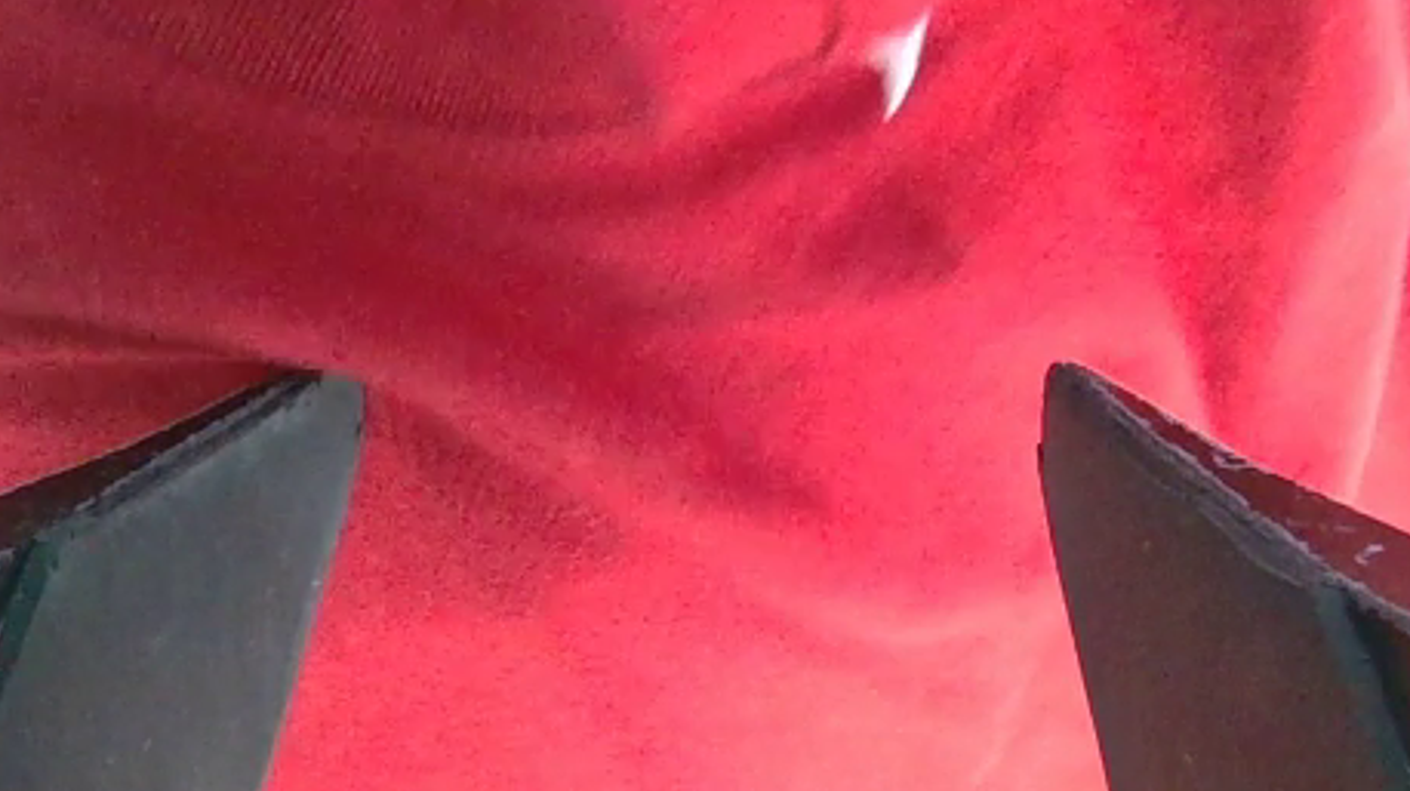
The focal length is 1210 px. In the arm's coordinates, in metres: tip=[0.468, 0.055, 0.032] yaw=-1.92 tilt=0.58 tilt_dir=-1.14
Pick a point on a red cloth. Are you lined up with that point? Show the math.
Red cloth: at (395, 16)
Going straight down, the gripper lands at: (649, 329)
Gap right in the picture ≈ -0.028 m
Gap up in the picture ≈ 0.046 m
Picture right, in the arm's axes = (cos(yaw), sin(yaw)) = (cos(-1.92), sin(-1.92)) = (-0.342, -0.940)
Picture up, in the arm's axes = (-sin(yaw), cos(yaw)) = (0.940, -0.342)
Move = gap right × picture right + gap up × picture up = -0.028 × (-0.342, -0.940) + 0.046 × (0.940, -0.342) = (0.053, 0.011) m
Target = tip + move = (0.468, 0.055) + (0.053, 0.011) = (0.521, 0.066) m
Distance to move = √(0.053² + 0.011²) = 0.054 m
Lined up (within 0.02 m)? 0.054 ≥ 0.02, so no
